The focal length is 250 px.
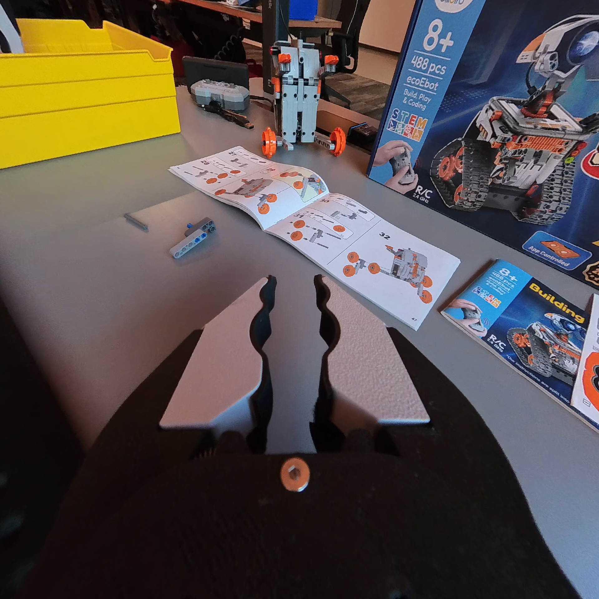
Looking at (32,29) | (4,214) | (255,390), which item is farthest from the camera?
(32,29)

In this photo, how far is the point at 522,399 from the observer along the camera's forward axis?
0.187 meters

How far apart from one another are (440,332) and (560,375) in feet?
0.307

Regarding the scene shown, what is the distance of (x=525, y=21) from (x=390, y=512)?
1.190 feet

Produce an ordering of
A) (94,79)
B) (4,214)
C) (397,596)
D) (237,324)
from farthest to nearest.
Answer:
(94,79) > (4,214) > (237,324) > (397,596)

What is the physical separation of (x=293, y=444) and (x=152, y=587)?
0.418 feet

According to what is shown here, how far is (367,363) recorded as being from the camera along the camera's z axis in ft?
0.262

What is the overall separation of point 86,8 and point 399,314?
596.2 cm

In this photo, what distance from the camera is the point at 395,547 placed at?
0.041 m

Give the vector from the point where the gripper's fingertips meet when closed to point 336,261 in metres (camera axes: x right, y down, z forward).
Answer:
(0.040, -0.026, 0.105)

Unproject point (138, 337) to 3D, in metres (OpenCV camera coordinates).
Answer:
(-0.121, 0.028, 0.188)

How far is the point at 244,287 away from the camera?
229mm

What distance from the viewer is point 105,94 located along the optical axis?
0.321 metres

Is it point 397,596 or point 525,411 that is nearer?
point 397,596

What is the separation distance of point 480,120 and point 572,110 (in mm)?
69

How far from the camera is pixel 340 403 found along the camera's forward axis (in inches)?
2.72

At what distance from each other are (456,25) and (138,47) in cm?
44.3

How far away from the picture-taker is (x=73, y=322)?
0.625 ft

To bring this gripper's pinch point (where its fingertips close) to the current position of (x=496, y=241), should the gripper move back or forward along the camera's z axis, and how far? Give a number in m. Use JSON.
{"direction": "forward", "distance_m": 0.159}

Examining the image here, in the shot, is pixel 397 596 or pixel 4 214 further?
pixel 4 214

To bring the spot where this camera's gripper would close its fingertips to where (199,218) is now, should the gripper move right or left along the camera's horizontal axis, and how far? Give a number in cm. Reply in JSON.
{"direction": "left", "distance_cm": 11.2}

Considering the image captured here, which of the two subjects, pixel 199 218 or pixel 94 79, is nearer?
pixel 199 218

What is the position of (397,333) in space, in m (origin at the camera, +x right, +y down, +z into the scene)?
(0.036, 0.013, 0.092)

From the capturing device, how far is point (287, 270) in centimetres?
24.7

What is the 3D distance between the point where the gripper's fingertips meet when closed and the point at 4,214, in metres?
0.325

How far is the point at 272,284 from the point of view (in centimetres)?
13.0

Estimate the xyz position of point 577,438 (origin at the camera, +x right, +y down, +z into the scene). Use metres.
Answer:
(0.192, 0.096, 0.173)
